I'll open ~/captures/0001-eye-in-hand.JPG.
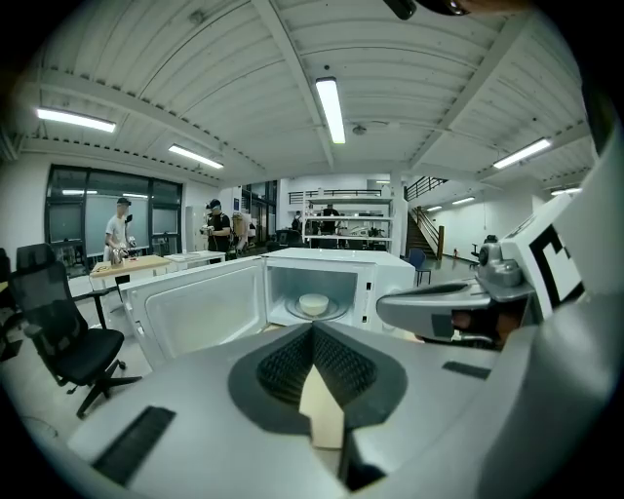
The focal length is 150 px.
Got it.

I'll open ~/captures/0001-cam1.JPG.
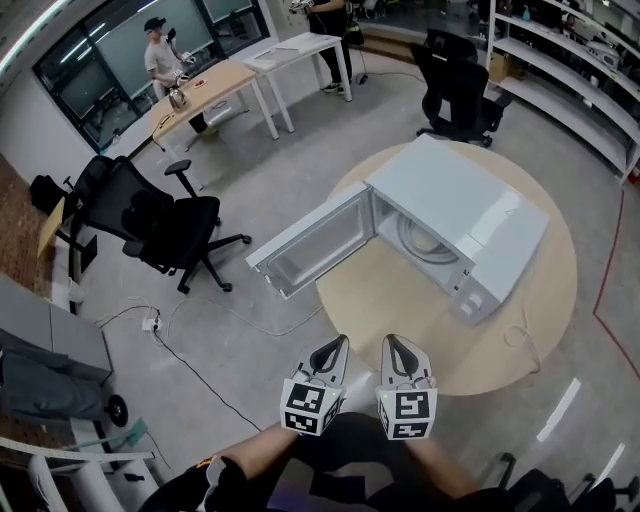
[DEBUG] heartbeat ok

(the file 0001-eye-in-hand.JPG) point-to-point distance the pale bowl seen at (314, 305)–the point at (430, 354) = 44 centimetres
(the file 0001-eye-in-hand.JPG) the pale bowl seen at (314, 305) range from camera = 46 centimetres
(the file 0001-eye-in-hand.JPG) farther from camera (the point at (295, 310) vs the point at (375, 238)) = The point at (375, 238)
